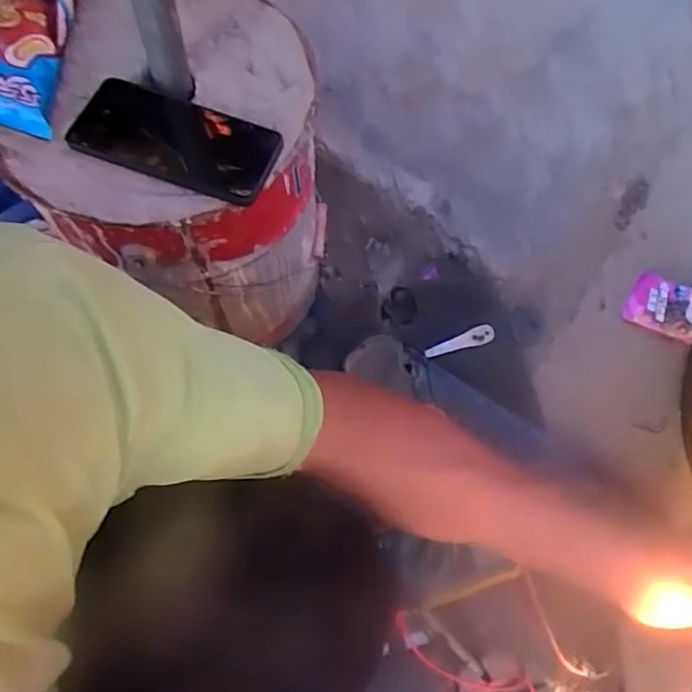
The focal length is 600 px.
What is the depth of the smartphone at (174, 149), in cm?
49.8
